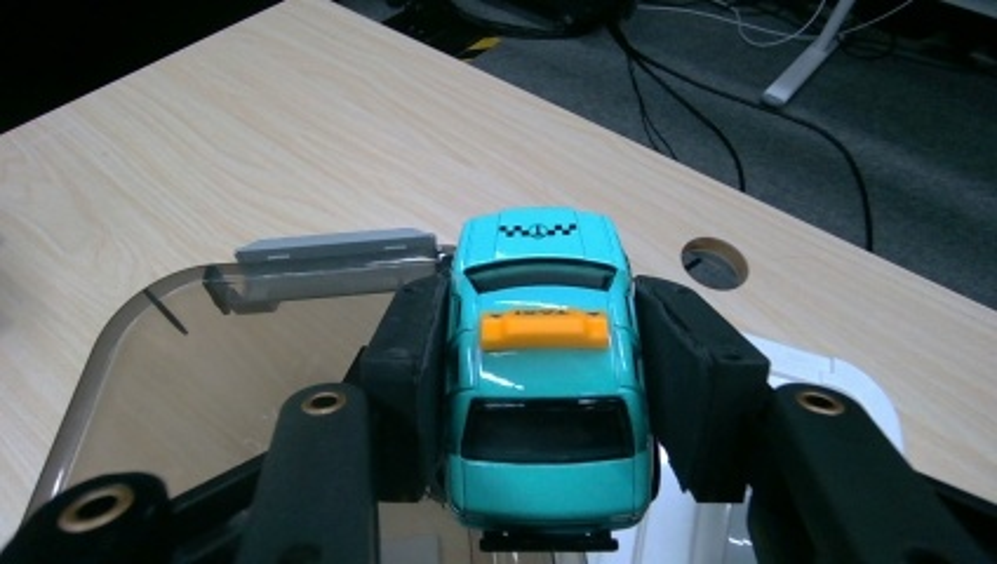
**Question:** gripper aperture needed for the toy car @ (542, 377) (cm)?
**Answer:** 3.2

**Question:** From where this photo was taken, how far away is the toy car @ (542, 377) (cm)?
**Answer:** 8.2

